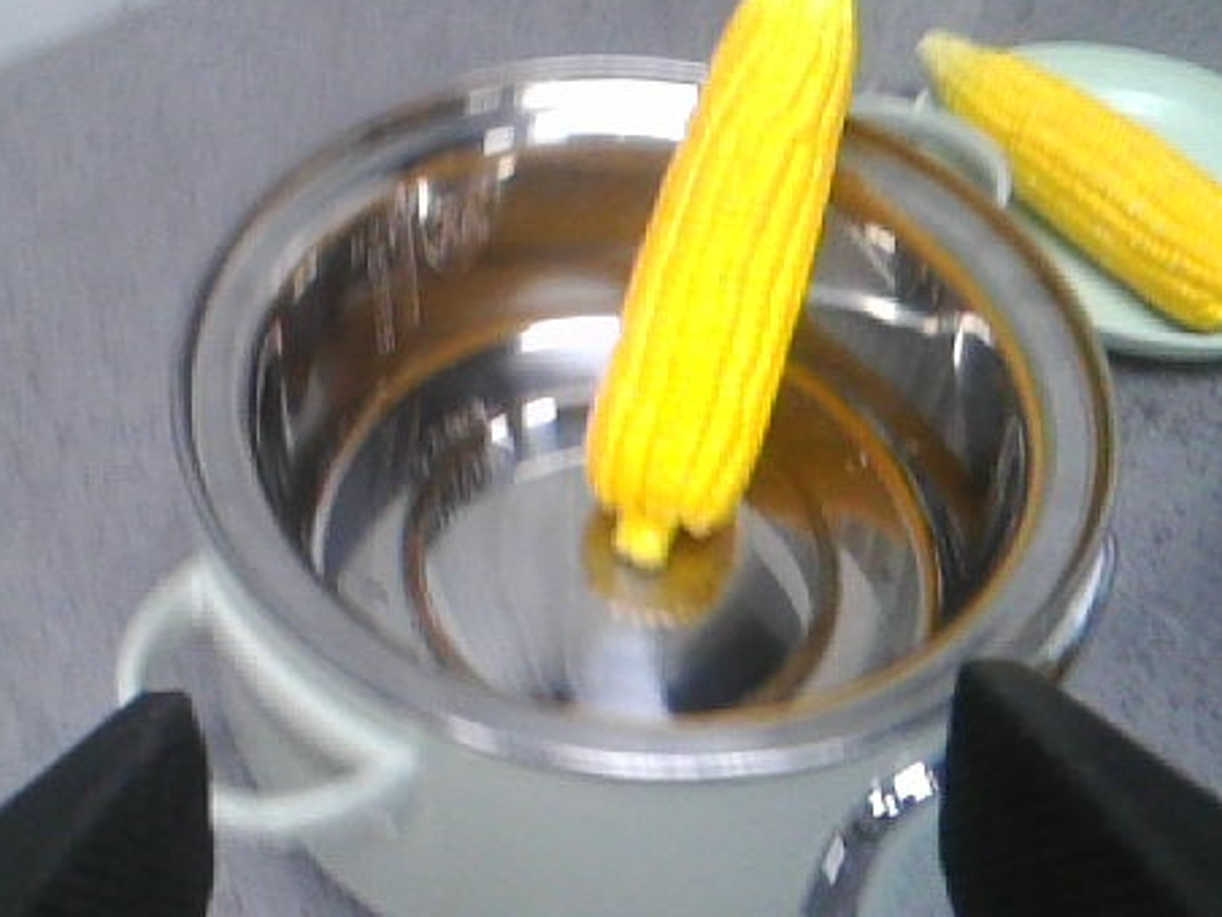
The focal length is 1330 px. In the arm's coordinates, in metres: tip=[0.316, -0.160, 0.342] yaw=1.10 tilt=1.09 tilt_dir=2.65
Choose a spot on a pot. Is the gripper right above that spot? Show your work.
Pot: at (631, 839)
Going straight down, the gripper lands: below the picture
Gap right in the picture ≈ 0.023 m
Gap up in the picture ≈ 0.063 m
Picture right, in the arm's axes = (cos(yaw), sin(yaw)) = (cos(1.10), sin(1.10)) = (0.454, 0.891)
Picture up, in the arm's axes = (-sin(yaw), cos(yaw)) = (-0.891, 0.454)
Move = gap right * picture right + gap up * picture up = 0.023 * (0.454, 0.891) + 0.063 * (-0.891, 0.454) = (-0.046, 0.049) m
Target = tip + move = (0.316, -0.160) + (-0.046, 0.049) = (0.270, -0.111) m
Distance to move = sqrt((-0.046)^2 + 0.049^2) = 0.067 m
Lined up (within 0.02 m)? 0.067 >= 0.02, so no
